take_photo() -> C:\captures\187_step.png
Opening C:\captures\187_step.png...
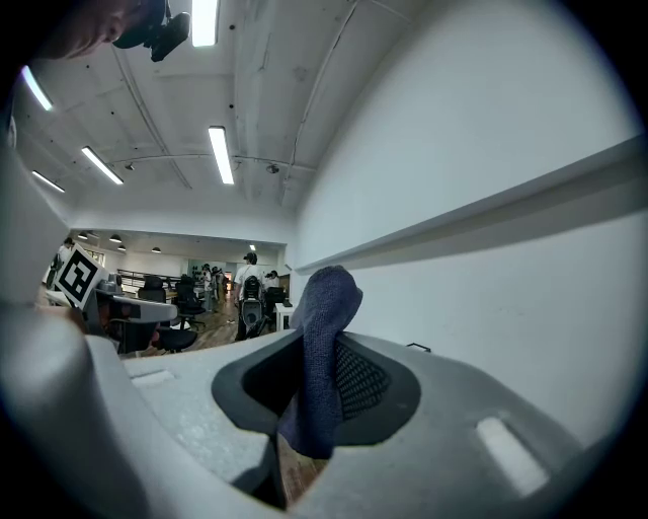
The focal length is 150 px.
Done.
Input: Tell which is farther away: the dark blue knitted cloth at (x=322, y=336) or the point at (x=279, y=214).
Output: the point at (x=279, y=214)
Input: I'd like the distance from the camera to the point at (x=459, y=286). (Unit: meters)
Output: 0.54m
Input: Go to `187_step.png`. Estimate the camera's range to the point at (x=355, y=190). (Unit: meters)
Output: 1.17m
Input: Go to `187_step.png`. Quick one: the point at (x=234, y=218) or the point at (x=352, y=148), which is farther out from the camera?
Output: the point at (x=234, y=218)
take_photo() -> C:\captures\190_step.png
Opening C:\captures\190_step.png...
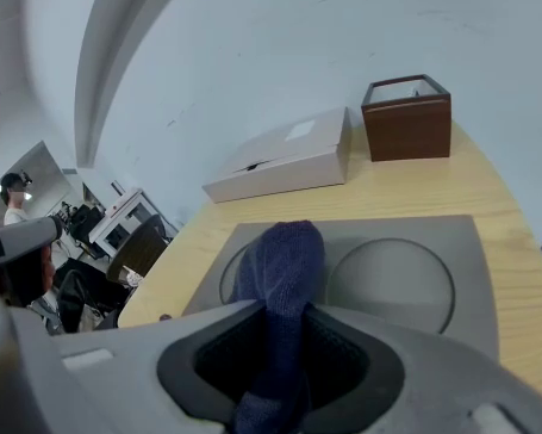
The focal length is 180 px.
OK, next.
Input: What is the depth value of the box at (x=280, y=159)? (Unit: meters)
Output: 0.29m
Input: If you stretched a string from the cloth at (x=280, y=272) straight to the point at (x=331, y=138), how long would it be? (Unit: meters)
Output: 0.24m
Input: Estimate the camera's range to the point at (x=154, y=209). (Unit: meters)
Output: 1.51m
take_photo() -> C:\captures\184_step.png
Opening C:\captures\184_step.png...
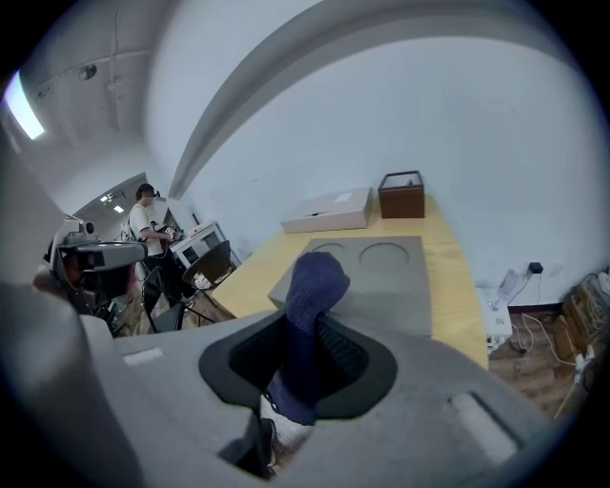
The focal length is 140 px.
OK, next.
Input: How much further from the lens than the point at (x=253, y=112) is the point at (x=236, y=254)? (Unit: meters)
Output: 1.15m
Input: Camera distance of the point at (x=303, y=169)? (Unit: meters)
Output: 0.65m
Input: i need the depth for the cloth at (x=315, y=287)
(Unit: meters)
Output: 0.10m
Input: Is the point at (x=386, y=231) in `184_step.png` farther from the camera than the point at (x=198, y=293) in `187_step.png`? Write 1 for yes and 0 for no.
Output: 0
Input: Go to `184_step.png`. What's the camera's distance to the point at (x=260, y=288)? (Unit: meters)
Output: 0.34m
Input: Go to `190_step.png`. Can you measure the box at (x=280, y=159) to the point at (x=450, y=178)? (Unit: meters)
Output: 0.26m
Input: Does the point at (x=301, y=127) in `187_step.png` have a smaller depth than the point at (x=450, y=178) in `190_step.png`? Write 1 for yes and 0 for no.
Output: 0
